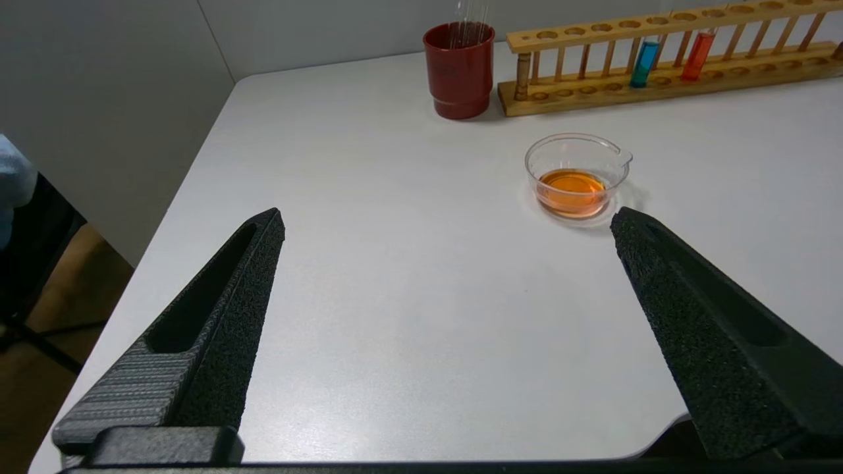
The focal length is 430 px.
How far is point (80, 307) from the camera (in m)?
1.539
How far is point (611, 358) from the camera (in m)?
0.287
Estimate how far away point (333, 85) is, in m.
0.611
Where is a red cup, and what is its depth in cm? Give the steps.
Pixel: (461, 64)
Endpoints: (427, 70), (491, 72)
Apparent span = √((491 - 427)² + (72 - 70)²) = 64 px
Physical span ≈ 7.2 cm
Depth = focal length × physical span / apparent span = 430 × 7.2 / 64 = 48.4 cm
